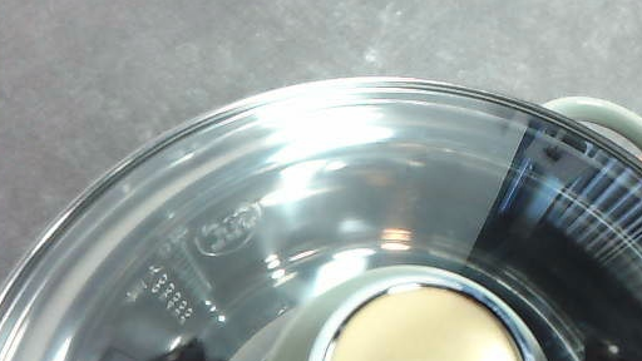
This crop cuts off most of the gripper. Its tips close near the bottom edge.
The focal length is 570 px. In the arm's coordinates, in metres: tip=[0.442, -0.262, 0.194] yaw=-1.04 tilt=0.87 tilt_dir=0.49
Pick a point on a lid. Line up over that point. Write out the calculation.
Lid: pixel (301, 188)
Going straight down, the gripper lands at: (395, 353)
Offset right in the picture ≈ -0.033 m
Offset up in the picture ≈ 0.082 m
Picture right, in the arm's axes = (cos(yaw), sin(yaw)) = (cos(-1.04), sin(-1.04)) = (0.506, -0.862)
Picture up, in the arm's axes = (-sin(yaw), cos(yaw)) = (0.862, 0.506)
Move = offset right * picture right + offset up * picture up = -0.033 * (0.506, -0.862) + 0.082 * (0.862, 0.506) = (0.054, 0.070) m
New position = tip + move = (0.442, -0.262) + (0.054, 0.070) = (0.496, -0.192) m
Length of the move = sqrt(0.054^2 + 0.070^2) = 0.088 m
Already lined up (within 0.02 m)? 0.088 >= 0.02, so no
